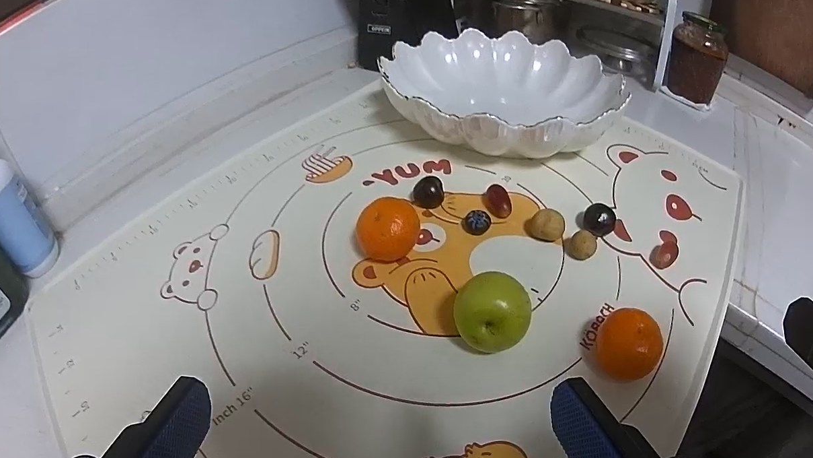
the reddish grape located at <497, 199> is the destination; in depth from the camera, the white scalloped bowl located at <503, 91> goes closer
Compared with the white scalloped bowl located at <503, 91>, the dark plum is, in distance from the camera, closer.
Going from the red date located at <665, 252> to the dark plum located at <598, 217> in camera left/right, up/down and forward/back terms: 53 millimeters to the left, 28 millimeters up and 27 millimeters forward.
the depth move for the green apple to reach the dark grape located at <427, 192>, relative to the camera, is farther
